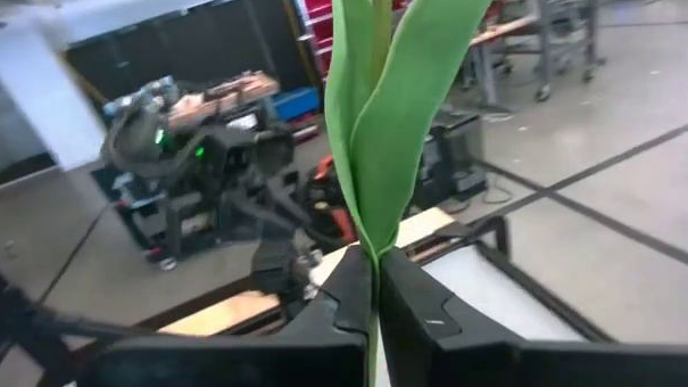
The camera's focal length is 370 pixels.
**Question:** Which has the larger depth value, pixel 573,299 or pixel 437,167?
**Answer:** pixel 437,167

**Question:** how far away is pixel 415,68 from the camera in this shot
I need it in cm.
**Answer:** about 9 centimetres

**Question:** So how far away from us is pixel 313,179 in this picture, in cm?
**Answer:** about 198 centimetres

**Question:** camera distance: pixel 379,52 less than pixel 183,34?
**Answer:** yep

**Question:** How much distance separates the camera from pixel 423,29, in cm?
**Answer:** about 9 centimetres

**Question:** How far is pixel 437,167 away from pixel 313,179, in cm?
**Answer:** about 85 centimetres

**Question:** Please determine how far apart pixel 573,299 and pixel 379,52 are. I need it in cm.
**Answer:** about 181 centimetres

